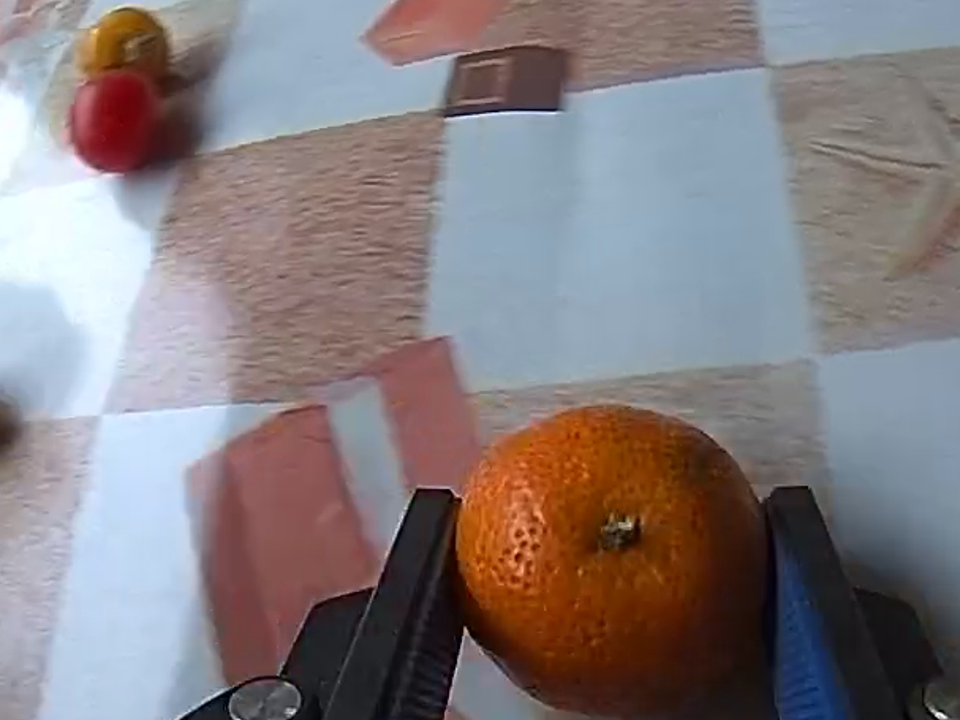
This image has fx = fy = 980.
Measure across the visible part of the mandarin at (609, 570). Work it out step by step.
True size ≈ 3.6 cm
Edge pixels: (598, 717), (622, 404)
Apparent size = √((622 − 598)² + (717 − 404)²) = 314 px
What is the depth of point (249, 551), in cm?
14.3
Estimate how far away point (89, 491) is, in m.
0.154
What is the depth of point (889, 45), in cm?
18.5
